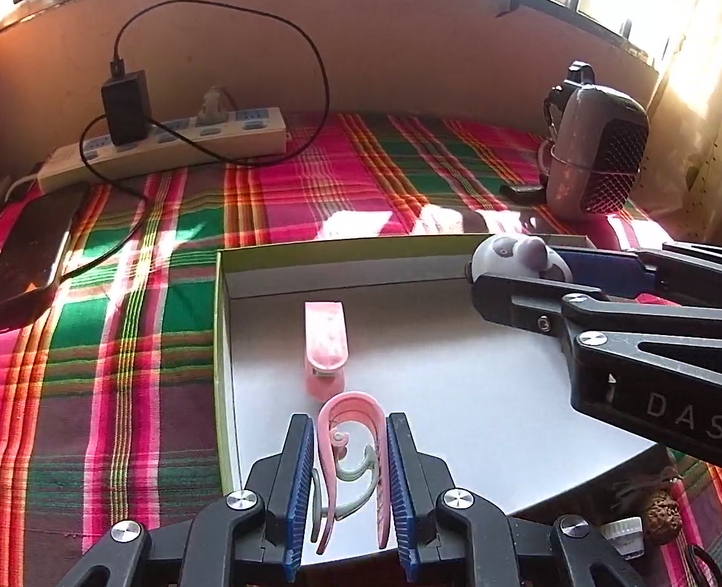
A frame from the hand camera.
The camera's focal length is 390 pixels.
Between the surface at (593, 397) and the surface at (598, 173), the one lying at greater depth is the surface at (598, 173).
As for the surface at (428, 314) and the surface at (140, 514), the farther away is the surface at (428, 314).
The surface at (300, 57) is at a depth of 38.4 centimeters.
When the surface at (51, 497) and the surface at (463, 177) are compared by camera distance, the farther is the surface at (463, 177).
